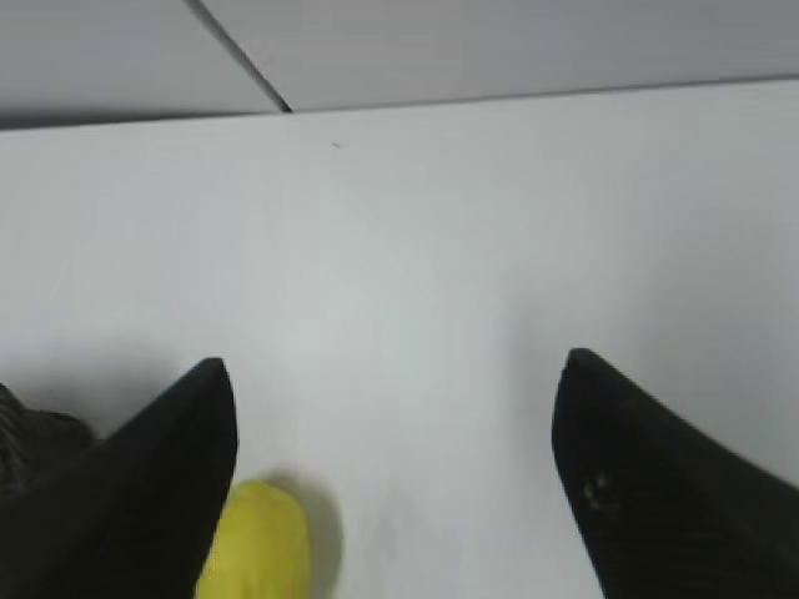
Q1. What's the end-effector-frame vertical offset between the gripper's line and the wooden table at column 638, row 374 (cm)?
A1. This photo doesn't show any wooden table.

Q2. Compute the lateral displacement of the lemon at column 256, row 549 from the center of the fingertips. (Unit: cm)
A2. left by 6.4 centimeters

